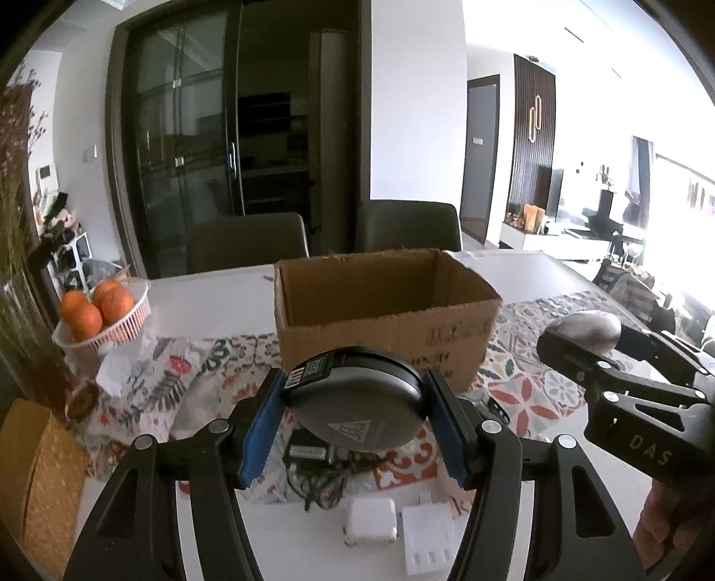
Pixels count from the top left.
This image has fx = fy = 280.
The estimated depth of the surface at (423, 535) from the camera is 0.178 m.
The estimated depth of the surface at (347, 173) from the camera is 1.556 m.
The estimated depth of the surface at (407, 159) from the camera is 1.380 m.
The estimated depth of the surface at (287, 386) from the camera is 0.102 m.
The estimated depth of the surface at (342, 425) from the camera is 0.100 m.
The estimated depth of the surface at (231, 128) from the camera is 1.170 m.
